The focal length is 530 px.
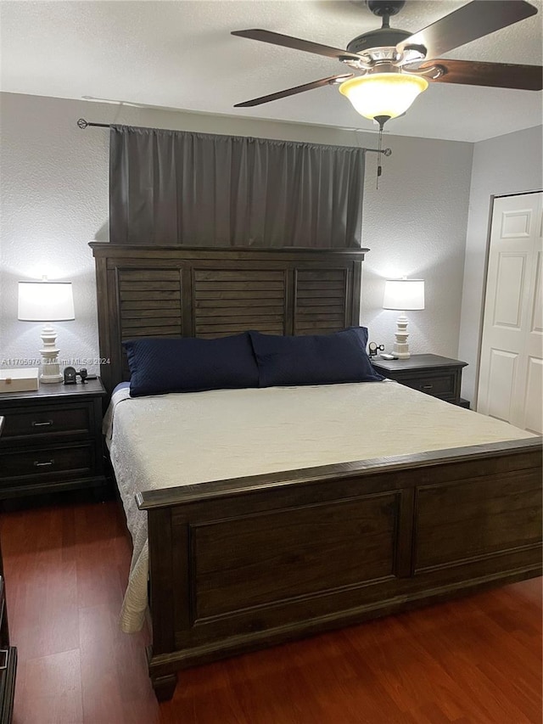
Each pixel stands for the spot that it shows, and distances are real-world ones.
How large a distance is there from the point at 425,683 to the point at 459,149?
3929 mm

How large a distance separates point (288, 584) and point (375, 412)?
3.85ft

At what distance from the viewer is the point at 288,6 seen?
6.79 ft

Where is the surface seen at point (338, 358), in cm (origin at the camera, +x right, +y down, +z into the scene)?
(45, -2, 357)

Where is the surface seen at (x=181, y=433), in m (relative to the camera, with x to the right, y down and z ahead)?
(-0.41, 0.33, 2.47)

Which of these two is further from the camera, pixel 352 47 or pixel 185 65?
pixel 185 65

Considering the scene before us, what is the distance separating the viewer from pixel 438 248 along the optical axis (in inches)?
176

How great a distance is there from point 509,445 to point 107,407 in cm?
239

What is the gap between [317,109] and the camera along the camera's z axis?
3449mm

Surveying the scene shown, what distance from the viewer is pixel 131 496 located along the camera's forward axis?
218 centimetres

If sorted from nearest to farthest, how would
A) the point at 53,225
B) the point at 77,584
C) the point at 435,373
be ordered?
1. the point at 77,584
2. the point at 53,225
3. the point at 435,373

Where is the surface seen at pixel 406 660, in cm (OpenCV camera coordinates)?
(51, 112, 200)

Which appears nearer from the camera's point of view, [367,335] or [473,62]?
[473,62]

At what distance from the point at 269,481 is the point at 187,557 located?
37 centimetres

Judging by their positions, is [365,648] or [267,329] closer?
[365,648]

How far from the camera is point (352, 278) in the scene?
13.3 ft

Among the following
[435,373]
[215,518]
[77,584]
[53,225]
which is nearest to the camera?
[215,518]

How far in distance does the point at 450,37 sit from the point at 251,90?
5.44 feet

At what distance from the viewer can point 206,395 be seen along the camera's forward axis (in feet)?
10.4

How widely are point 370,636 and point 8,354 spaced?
2.72m

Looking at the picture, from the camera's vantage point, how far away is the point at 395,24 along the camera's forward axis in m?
2.25

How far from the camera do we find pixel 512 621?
2.22 metres

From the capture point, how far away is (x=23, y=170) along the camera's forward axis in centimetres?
327
